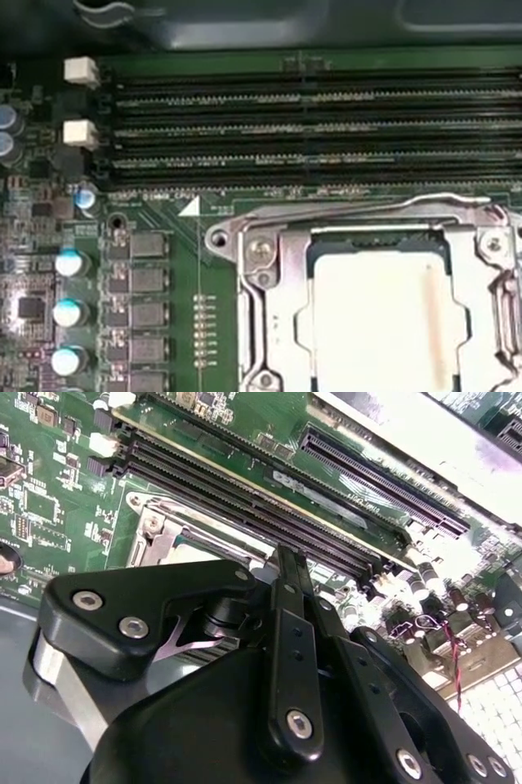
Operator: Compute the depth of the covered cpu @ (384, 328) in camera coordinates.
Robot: That's 17.9 centimetres.
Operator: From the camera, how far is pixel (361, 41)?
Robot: Estimated at 20.9 centimetres.
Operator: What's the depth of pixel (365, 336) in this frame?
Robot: Close to 17.8 centimetres.
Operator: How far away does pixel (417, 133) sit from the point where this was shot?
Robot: 19.8 centimetres from the camera.
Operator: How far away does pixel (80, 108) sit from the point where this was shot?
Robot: Pixel (80, 108) sits about 18.5 centimetres away.
